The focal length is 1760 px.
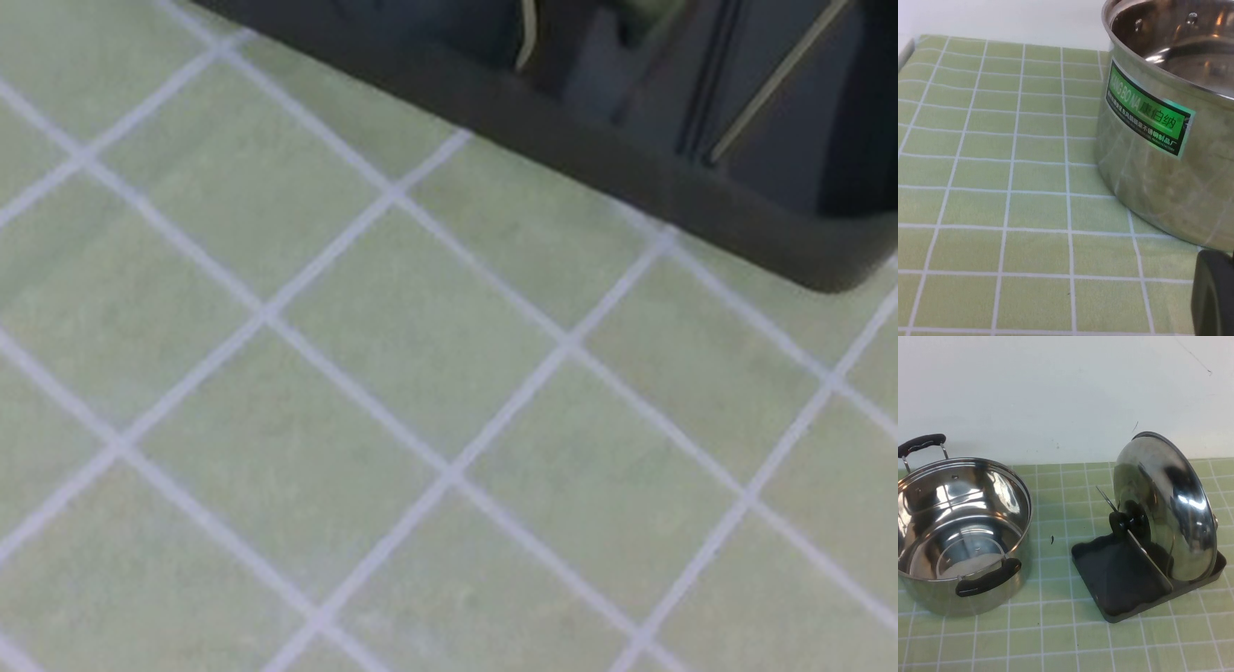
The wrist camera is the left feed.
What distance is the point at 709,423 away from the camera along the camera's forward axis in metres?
0.367

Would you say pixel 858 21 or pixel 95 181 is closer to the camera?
pixel 95 181

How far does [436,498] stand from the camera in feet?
1.119

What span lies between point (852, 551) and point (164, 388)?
0.469 feet

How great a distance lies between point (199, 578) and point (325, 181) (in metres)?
0.090

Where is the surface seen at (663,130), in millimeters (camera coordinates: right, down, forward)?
(49, -48, 402)

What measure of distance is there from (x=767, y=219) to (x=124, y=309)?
0.135 meters

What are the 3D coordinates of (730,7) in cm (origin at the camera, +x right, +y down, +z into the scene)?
(6.9, -8.1, 42.6)

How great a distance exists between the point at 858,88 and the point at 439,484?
0.516ft

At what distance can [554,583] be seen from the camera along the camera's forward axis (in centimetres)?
34.0

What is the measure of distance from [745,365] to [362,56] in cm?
10.5

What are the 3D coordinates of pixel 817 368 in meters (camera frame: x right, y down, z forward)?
(0.080, 0.007, 0.382)

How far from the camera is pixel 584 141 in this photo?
37.4 cm

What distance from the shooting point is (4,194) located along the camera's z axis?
1.130 ft

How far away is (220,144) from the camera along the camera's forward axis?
364mm

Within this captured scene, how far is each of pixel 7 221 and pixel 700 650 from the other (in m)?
0.156

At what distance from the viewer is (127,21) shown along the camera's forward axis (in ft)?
1.217

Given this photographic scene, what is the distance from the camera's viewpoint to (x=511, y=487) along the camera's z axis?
0.346 m

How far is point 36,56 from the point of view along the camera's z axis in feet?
1.183

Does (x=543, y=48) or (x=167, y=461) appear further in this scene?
(x=543, y=48)
